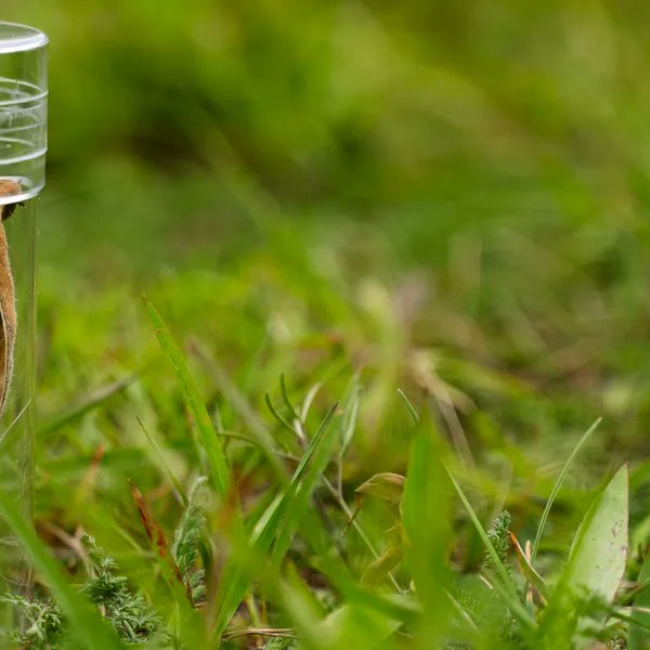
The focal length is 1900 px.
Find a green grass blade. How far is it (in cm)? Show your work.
Position in the image: (278, 521)
Edge pixels: (213, 628), (336, 420)
Size in the image = sqrt((336 - 213)^2 + (628 - 420)^2) = 242 px
True size ≈ 4.0 cm
Distance from the camera = focal length * true size / size in the image = 1900 * 4.0 / 242 = 31.4 cm
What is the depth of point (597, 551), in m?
0.316
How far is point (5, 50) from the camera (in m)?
0.327
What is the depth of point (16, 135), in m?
0.328
